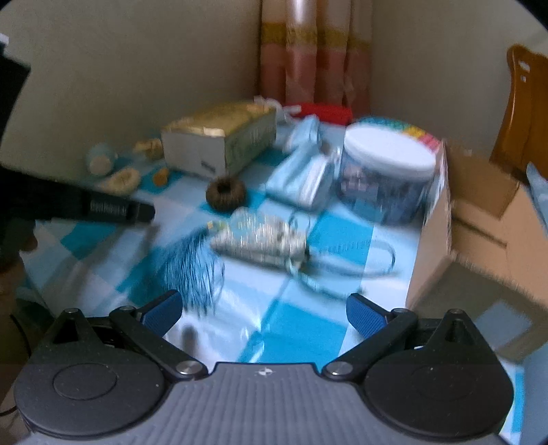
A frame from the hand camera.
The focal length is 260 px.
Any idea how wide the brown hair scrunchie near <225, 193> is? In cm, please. Approximately 4.0 cm
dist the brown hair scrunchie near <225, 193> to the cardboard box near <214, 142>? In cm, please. Approximately 5.5 cm
